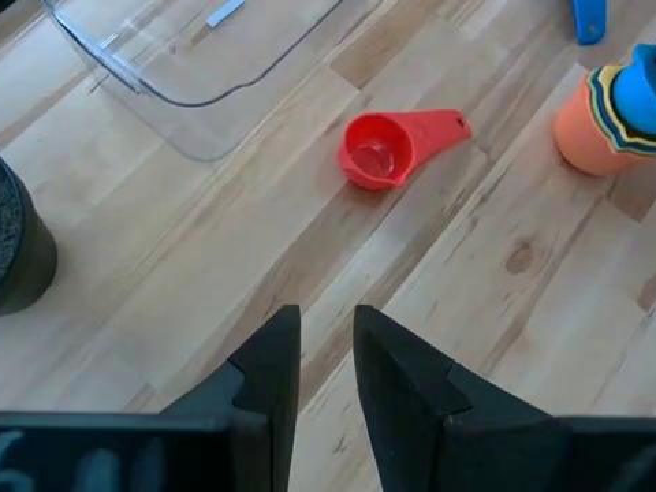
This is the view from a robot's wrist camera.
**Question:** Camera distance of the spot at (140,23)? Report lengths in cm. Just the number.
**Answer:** 37.5

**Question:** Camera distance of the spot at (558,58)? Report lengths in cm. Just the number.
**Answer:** 44.8

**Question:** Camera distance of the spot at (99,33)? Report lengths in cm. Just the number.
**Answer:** 36.6

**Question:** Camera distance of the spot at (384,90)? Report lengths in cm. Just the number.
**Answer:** 40.4

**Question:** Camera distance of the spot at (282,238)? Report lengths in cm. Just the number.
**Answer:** 35.6

